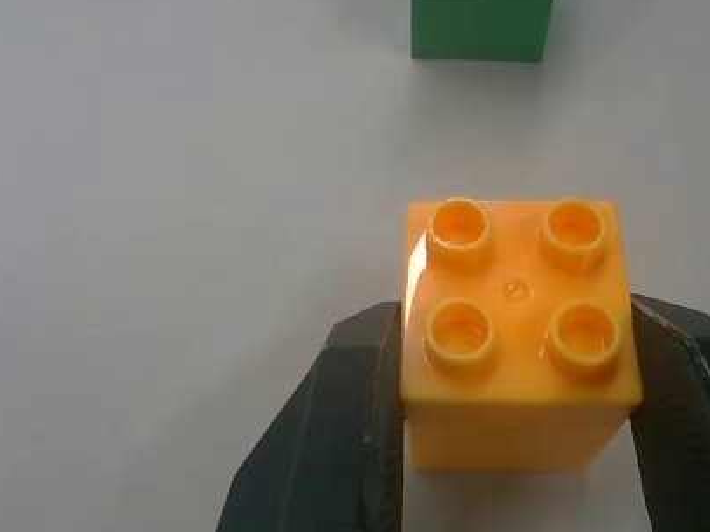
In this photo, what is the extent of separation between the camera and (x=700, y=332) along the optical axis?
0.076 metres

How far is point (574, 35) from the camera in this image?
0.512 ft

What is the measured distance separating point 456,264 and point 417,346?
0.013 m

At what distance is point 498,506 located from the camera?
4.11 inches

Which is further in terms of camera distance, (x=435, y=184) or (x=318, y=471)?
(x=435, y=184)

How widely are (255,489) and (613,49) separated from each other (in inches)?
5.18

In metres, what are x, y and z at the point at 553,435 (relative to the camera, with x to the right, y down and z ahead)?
(0.028, 0.024, 0.093)

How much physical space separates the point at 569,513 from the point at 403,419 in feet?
0.108

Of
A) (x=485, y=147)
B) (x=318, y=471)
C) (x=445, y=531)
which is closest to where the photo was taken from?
(x=318, y=471)

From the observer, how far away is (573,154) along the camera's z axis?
0.465ft

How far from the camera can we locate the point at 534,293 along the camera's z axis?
90mm

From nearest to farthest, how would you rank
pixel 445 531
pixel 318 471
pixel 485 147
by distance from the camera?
pixel 318 471, pixel 445 531, pixel 485 147

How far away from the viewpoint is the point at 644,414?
8.5 centimetres

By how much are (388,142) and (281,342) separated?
5.1cm

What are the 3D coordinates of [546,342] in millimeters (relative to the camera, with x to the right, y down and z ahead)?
(24, 10, 84)

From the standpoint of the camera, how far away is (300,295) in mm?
131

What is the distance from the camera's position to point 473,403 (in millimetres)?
84

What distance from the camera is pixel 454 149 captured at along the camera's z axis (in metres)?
0.146

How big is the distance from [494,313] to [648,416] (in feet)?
0.077

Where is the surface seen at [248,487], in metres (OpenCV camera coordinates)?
(-0.010, 0.021, 0.066)

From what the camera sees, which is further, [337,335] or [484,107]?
[484,107]
